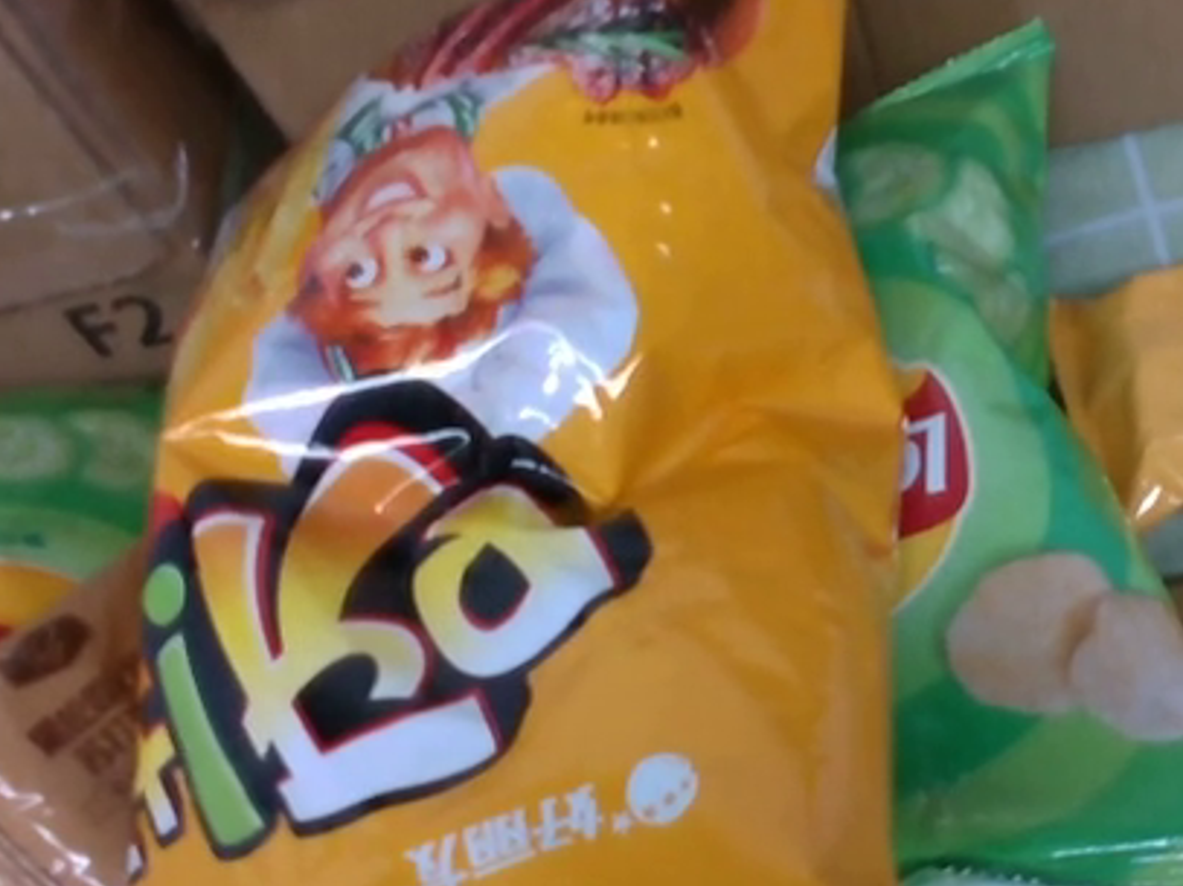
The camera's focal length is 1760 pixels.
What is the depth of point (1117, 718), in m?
0.313
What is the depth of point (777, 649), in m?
0.262
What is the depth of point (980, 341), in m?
0.347
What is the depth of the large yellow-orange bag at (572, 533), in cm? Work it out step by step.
True size: about 12.1 cm
Opposite edges: (156, 542), (891, 527)
Apparent size = sqrt((891 - 156)^2 + (542 - 527)^2) = 735 px
Distance from the camera = focal length * true size / apparent size = 1760 * 12.1 / 735 = 29.0 cm
